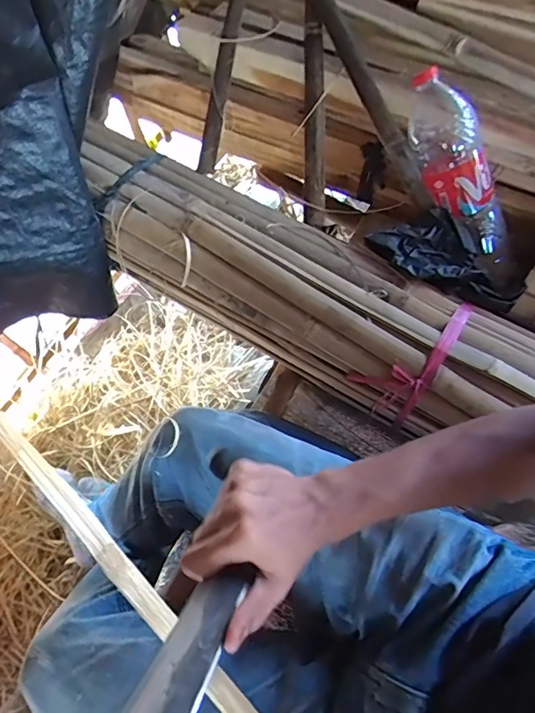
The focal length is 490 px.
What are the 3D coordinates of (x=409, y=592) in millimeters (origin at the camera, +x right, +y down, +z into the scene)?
(134, 223, 464)

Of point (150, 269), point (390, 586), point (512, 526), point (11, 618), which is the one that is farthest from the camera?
point (11, 618)

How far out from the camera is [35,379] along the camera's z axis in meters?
1.134

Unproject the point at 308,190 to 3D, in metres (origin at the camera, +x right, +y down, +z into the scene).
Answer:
(0.059, -0.244, 0.724)

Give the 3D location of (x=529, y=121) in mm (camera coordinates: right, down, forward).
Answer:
(364, -326, 699)

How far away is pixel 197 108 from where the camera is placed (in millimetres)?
848

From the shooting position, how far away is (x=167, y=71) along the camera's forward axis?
84.4 cm

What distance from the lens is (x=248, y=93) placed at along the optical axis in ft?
2.632

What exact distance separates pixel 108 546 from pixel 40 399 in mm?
890

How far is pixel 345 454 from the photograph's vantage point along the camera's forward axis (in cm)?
61.8

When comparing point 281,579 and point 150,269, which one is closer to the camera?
point 281,579

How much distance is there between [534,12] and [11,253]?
78.7cm

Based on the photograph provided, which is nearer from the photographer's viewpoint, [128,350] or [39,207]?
[39,207]

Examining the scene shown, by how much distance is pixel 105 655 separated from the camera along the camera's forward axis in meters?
0.488

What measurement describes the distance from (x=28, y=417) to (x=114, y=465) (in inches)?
8.88

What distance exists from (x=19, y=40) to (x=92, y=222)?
22.3 centimetres

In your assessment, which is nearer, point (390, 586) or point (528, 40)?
point (390, 586)

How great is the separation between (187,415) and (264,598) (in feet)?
0.995

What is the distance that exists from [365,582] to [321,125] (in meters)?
0.598

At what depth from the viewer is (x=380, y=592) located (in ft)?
1.555

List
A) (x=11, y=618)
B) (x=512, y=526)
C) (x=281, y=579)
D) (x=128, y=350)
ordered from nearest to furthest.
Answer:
(x=281, y=579) → (x=512, y=526) → (x=11, y=618) → (x=128, y=350)

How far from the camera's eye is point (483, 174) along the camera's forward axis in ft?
2.233

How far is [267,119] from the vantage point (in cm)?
81.9
